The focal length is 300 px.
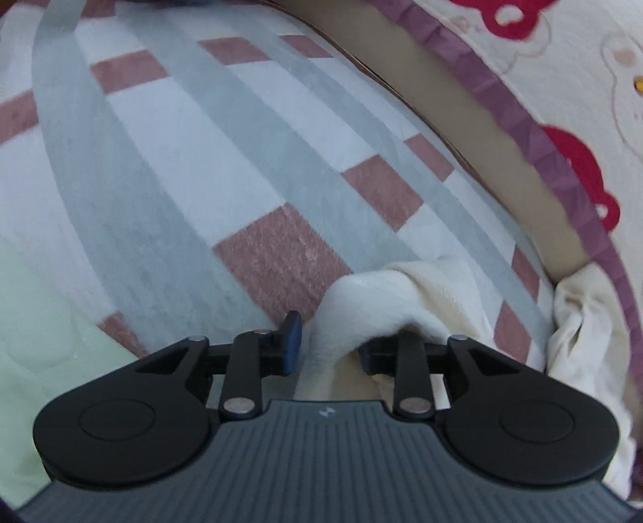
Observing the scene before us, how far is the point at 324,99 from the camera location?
0.303 m

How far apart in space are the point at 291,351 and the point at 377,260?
0.430ft

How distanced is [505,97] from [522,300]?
0.266 metres

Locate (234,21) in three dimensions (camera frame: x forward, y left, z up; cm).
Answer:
(32.3, 13.4, 32.3)

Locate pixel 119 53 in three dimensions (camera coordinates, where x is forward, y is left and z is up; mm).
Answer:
(199, 213, 197)

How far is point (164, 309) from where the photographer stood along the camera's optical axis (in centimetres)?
13.3

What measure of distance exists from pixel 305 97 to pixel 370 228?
16.4 cm

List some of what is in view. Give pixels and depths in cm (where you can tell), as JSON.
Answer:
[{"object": "checked bedsheet", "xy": [209, 169], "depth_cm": 18.8}, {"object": "jacket", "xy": [373, 297]}]

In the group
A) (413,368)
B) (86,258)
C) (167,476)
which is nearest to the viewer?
(167,476)

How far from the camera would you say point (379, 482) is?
39 millimetres

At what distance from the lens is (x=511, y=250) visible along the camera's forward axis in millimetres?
343

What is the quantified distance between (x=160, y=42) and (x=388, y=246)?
32.5cm

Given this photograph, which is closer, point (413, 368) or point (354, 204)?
point (413, 368)

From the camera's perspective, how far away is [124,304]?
123 millimetres

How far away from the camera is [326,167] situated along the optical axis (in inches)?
9.55

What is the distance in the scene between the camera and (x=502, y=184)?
38.0 cm

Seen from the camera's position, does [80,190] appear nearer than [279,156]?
Yes

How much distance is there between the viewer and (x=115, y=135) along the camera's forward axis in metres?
0.163
